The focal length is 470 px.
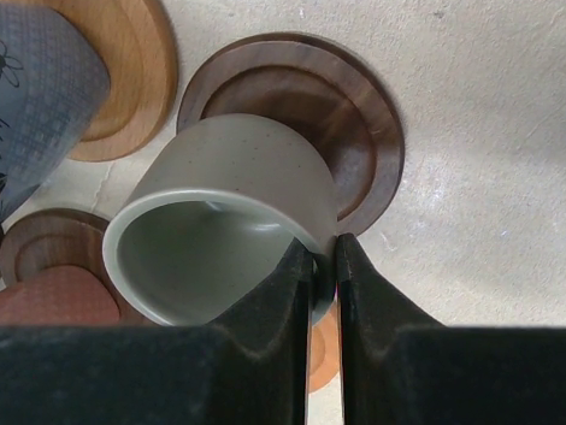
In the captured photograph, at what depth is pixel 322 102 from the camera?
0.169 metres

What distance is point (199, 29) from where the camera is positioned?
0.173 m

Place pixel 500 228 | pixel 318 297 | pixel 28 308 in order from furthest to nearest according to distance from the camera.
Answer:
pixel 28 308 > pixel 500 228 > pixel 318 297

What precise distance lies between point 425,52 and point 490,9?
0.96 inches

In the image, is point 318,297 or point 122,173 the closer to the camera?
point 318,297

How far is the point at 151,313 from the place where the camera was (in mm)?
154

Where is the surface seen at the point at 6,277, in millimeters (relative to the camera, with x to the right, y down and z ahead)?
(-141, 33, 257)

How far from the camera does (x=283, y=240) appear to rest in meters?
0.178

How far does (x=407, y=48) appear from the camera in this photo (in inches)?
6.21

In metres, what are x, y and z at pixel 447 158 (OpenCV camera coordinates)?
(0.062, -0.021, 0.174)

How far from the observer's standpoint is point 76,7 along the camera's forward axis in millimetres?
173

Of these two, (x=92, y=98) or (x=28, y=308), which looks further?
(x=28, y=308)

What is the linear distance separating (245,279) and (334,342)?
78 mm

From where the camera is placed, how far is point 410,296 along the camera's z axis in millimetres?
212

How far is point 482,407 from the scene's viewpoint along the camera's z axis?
1.19 inches

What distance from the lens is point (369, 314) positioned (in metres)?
0.084

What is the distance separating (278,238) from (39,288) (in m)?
0.117

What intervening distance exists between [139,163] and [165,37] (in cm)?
5.8

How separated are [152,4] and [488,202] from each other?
145 mm

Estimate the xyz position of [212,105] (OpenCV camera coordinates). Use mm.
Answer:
(-26, -41, 181)

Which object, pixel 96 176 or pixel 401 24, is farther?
pixel 96 176

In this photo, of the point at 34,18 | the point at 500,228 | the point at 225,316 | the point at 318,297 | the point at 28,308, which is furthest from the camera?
the point at 28,308

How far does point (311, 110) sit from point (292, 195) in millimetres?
57
